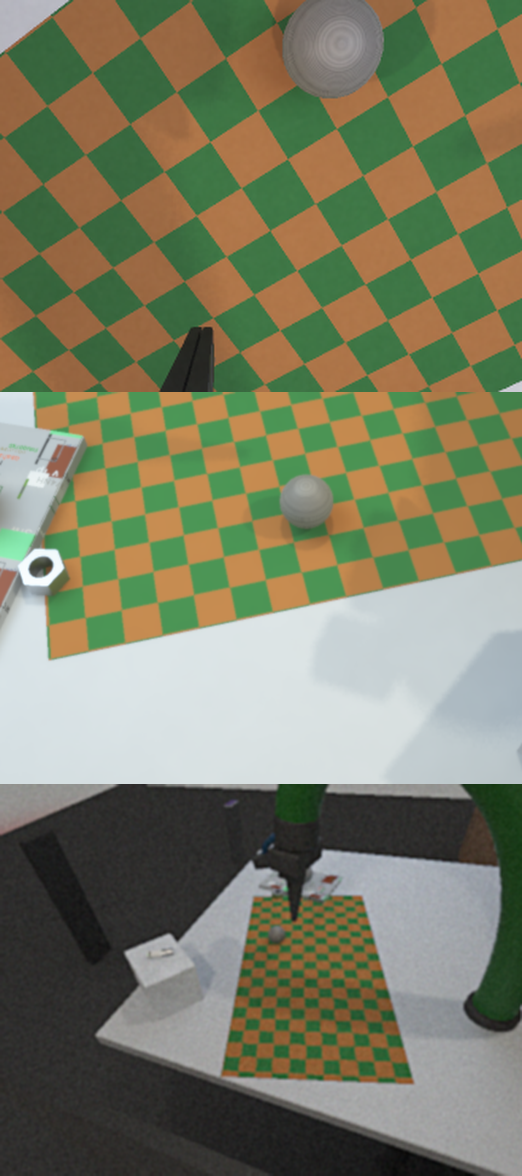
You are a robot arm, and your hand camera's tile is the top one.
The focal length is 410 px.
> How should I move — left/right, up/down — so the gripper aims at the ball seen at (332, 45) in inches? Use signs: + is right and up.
[1.6, 2.9]
